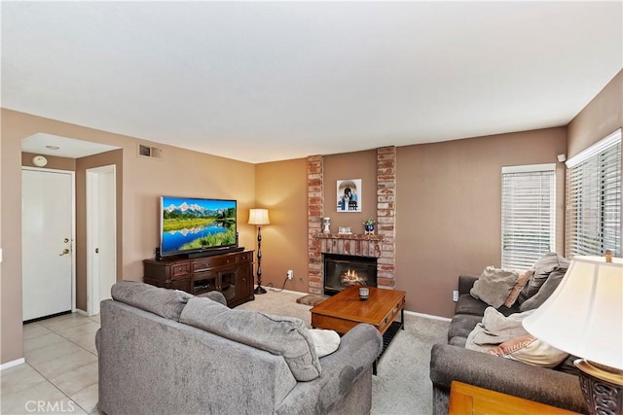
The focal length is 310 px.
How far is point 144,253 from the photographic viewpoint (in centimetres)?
400

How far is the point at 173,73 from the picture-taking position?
2.13 metres

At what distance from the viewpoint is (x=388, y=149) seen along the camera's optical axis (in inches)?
175

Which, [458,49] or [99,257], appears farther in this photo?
[99,257]

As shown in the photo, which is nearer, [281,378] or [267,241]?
[281,378]

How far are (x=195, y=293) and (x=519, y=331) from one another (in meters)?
3.58

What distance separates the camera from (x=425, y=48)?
181cm

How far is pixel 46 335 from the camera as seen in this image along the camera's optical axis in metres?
3.53

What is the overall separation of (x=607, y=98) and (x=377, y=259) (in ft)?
9.97

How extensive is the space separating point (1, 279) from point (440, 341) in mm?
4383

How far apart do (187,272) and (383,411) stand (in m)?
2.78

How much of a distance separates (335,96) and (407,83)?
589 millimetres

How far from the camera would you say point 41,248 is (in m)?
4.08

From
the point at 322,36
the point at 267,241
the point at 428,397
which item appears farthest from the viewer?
the point at 267,241

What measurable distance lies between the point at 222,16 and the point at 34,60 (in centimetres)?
141

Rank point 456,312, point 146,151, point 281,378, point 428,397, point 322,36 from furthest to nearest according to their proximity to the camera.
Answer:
point 146,151
point 456,312
point 428,397
point 322,36
point 281,378

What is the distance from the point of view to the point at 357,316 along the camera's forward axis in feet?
9.29

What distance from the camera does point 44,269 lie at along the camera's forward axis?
4.12m

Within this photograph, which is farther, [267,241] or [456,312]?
[267,241]

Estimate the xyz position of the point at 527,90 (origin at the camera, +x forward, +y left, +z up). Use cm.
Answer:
(244, -172, 93)

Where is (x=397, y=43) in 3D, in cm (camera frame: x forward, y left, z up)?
(176, -50, 95)

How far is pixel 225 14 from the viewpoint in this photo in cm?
149

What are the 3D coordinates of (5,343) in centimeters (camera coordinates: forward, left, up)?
(281, 281, -125)
